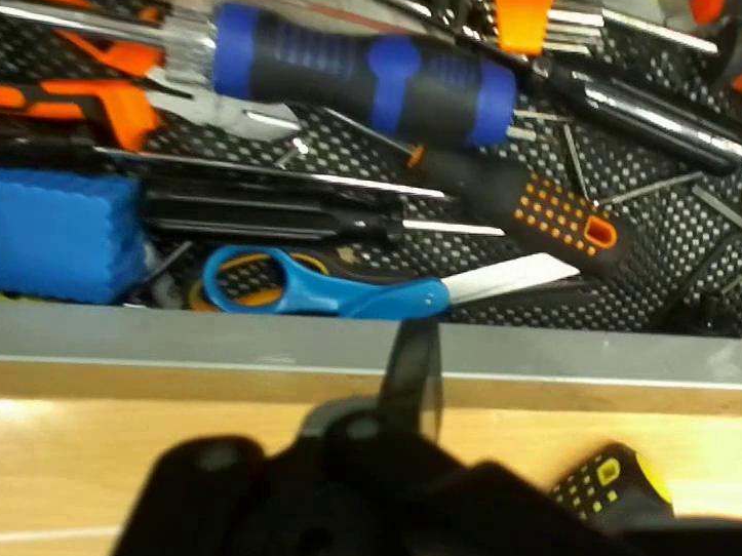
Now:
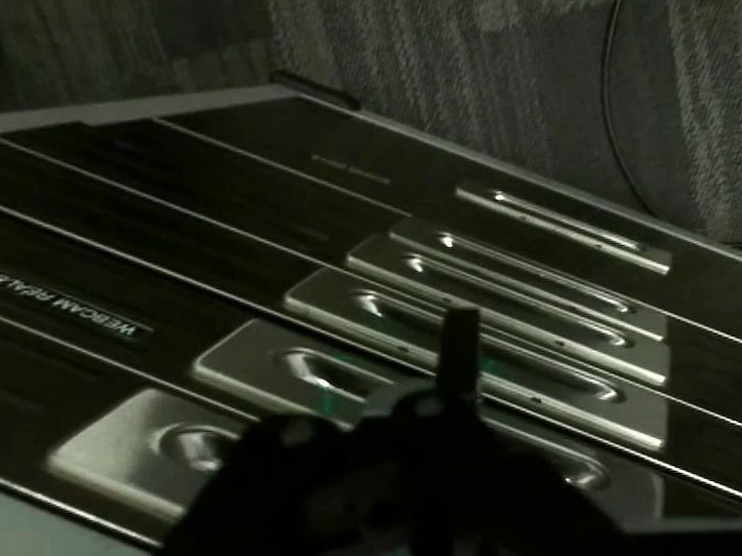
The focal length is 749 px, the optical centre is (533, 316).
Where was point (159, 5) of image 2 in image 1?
out of view
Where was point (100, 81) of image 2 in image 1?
out of view
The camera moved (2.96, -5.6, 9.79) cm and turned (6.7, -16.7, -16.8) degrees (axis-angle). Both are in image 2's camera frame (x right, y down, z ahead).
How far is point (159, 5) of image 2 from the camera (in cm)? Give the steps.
Same point in image 1: out of view, so can't triangulate
Estimated depth: about 105.6 cm
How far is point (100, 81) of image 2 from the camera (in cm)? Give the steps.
Same point in image 1: out of view, so can't triangulate
Estimated depth: about 111.0 cm
